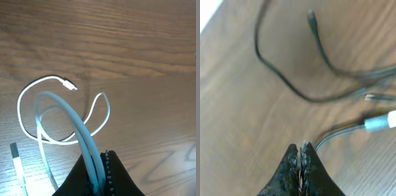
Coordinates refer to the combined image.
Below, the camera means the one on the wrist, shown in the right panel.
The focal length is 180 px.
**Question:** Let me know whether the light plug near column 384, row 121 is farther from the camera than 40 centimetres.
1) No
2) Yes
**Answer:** 1

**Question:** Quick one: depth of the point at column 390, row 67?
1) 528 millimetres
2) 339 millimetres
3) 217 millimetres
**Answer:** 3

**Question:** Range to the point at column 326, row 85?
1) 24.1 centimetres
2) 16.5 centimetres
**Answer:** 1

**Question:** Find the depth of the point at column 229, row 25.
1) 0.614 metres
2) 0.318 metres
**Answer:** 2

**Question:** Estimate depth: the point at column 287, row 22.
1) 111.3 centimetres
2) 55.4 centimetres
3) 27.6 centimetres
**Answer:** 3

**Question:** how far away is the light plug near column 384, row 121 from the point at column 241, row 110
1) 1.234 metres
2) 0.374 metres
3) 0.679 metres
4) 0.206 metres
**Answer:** 4

